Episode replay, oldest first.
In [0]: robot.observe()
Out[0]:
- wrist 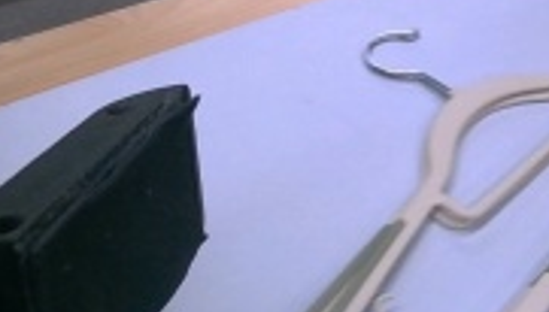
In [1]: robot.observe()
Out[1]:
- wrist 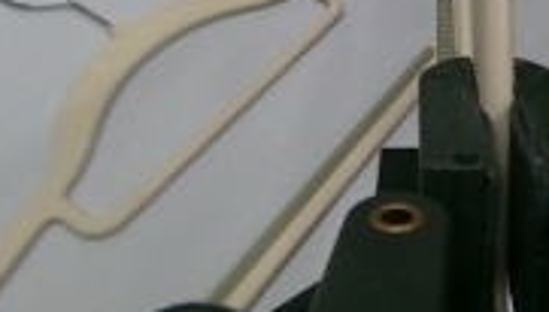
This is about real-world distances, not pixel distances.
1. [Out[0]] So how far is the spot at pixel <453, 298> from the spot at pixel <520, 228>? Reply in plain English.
Somewhere around 5.8 centimetres.
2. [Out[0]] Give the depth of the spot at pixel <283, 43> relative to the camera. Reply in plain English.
Somewhere near 46.2 centimetres.
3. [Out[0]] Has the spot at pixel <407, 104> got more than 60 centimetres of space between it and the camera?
no
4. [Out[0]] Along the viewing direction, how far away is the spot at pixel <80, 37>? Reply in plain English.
It's 51.1 centimetres away.
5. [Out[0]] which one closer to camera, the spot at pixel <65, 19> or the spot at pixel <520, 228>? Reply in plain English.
The closer one is the spot at pixel <520, 228>.
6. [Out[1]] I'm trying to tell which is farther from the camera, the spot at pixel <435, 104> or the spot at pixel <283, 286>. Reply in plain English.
The spot at pixel <283, 286> is the farther one.
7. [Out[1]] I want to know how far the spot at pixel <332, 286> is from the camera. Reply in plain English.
Approximately 6.4 centimetres.
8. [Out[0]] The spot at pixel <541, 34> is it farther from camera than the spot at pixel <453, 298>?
yes
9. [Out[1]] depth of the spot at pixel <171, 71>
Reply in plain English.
Maybe 30.1 centimetres.
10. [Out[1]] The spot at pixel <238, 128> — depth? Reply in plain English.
I'd estimate 28.1 centimetres.
